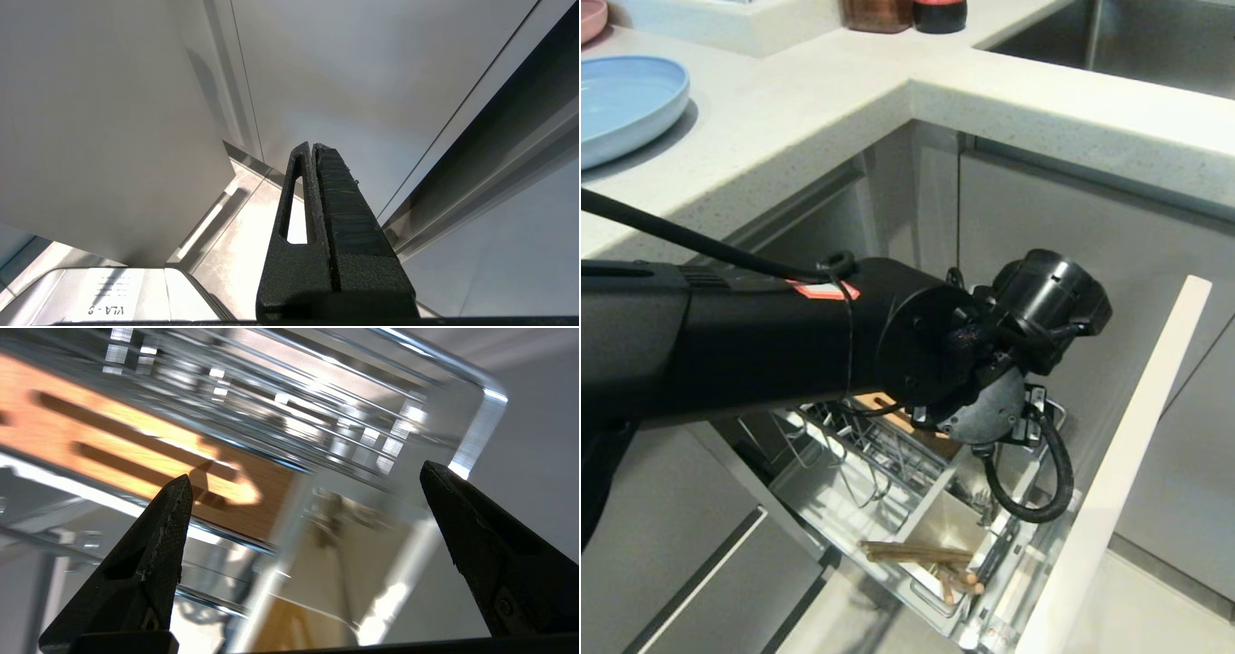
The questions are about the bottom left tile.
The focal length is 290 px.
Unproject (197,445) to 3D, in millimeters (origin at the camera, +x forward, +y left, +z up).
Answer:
(156, 49, 26)

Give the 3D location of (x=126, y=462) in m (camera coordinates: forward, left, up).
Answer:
(0.158, 0.087, 0.017)

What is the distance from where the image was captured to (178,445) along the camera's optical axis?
0.16m

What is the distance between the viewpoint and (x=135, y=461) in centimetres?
15.7

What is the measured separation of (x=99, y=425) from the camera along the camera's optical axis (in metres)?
0.16

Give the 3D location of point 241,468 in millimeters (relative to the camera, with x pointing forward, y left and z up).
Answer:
(163, 27, 15)

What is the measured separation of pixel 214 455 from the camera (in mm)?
158

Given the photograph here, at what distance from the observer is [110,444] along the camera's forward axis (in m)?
0.16

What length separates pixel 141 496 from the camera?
0.16 m

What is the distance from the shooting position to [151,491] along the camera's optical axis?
160 millimetres

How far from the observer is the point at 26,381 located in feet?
0.51

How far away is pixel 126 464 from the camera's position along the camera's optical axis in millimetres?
158
